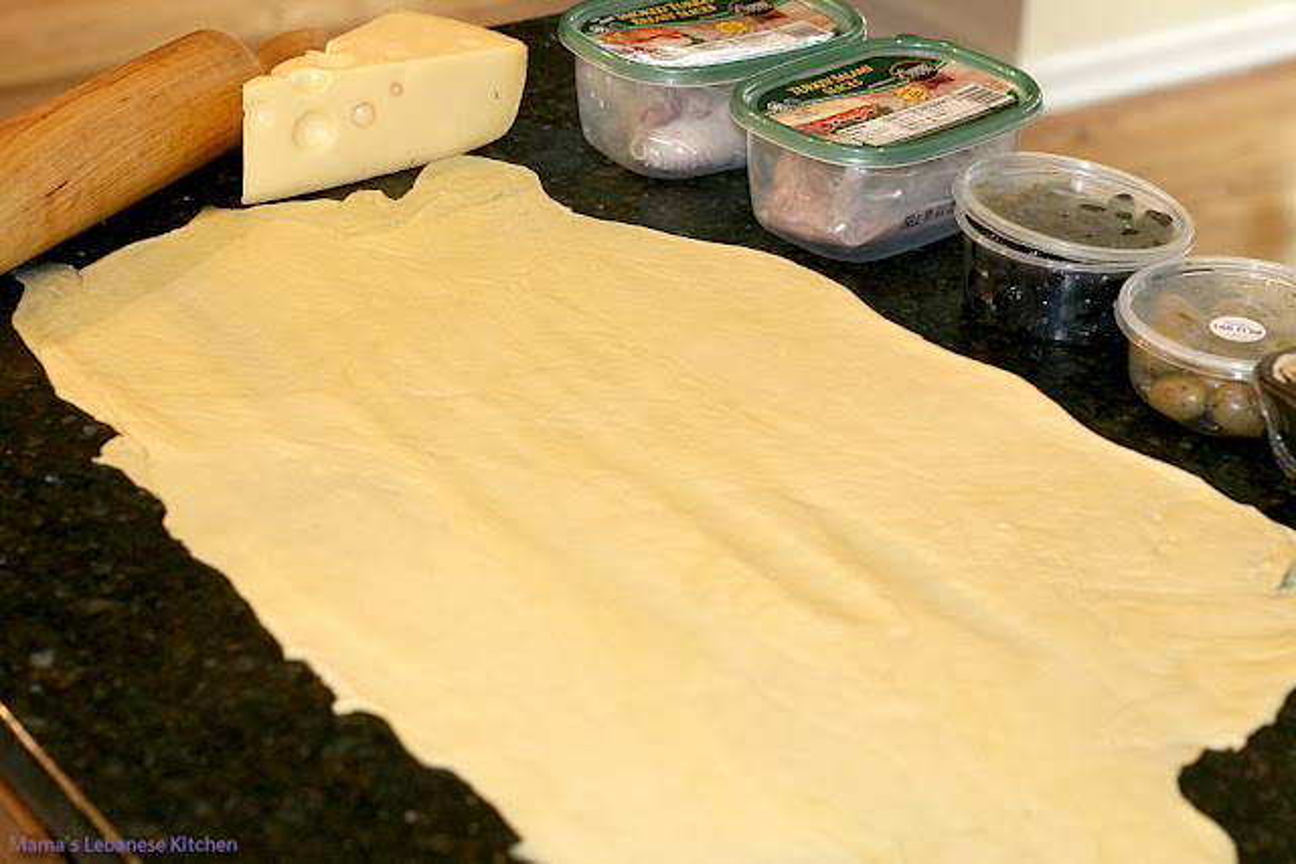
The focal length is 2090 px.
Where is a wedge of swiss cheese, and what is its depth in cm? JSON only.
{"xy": [377, 104], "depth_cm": 110.5}
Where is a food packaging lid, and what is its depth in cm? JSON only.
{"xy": [885, 102], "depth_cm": 107.4}
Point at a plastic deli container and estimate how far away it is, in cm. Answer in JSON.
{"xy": [875, 142], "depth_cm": 102.9}
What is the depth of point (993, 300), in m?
1.01
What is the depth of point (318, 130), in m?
1.10
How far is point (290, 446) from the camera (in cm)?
91.9
